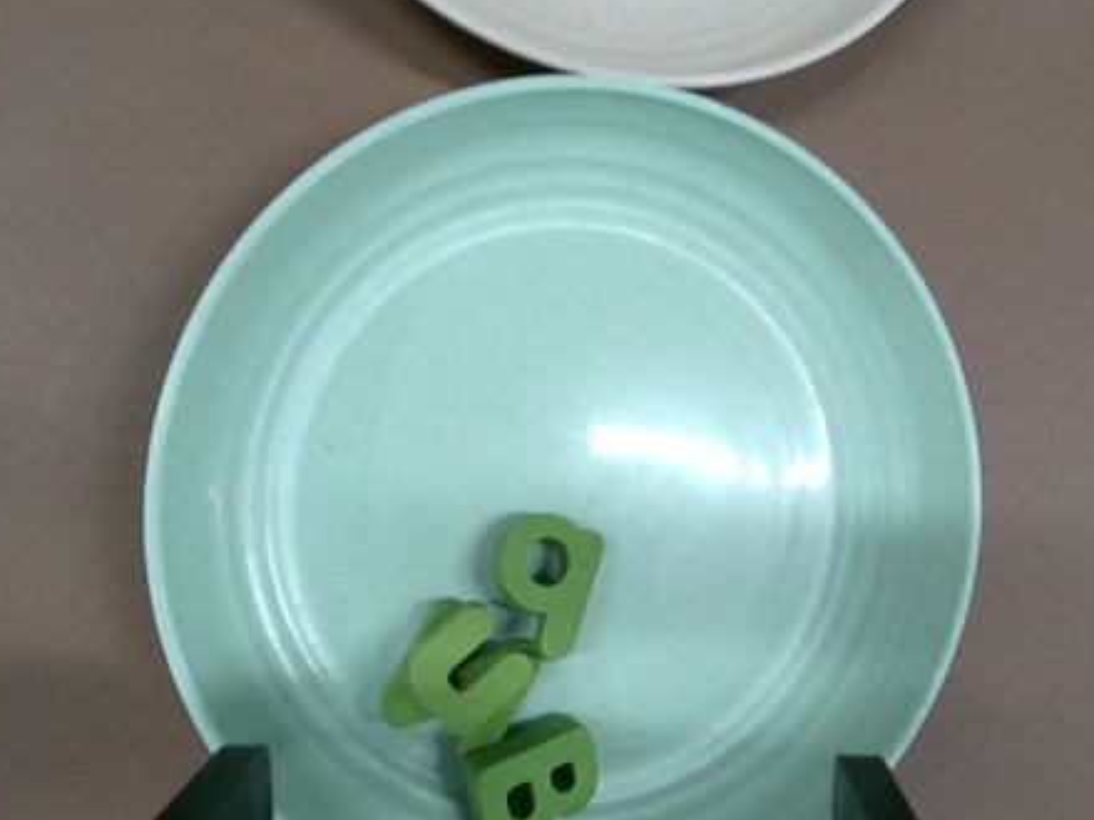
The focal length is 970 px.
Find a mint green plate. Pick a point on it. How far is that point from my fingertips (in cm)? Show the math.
Where the fingertips would meet: pixel (553, 799), depth ≈ 16.4 cm
Mint green plate: pixel (632, 304), depth ≈ 24.5 cm
Forward = object depth − fingertip depth = 24.5 − 16.4 = 8.1 cm
Right of the fingertips ≈ 1.5 cm
Down from the fingertips ≈ -9.6 cm
Straight-line distance = √(forward² + right² + down²) = √(8.1² + 1.5² + (-9.6)²) = 12.6 cm
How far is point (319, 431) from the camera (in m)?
0.221
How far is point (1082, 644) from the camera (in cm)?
29.0
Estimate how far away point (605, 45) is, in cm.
24.1
